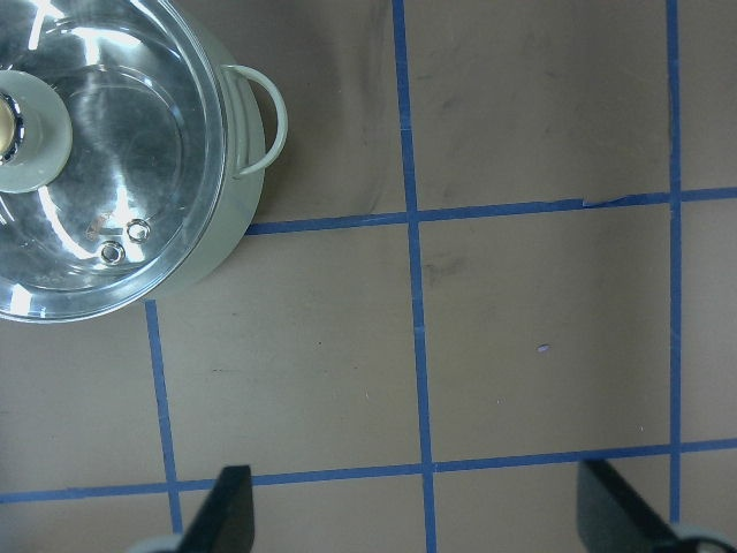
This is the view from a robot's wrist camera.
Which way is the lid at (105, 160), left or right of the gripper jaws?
Left

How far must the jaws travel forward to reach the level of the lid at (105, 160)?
21.5 centimeters

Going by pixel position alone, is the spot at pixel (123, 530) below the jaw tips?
Yes

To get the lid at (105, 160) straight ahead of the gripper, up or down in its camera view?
Up

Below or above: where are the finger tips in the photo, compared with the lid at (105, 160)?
Below

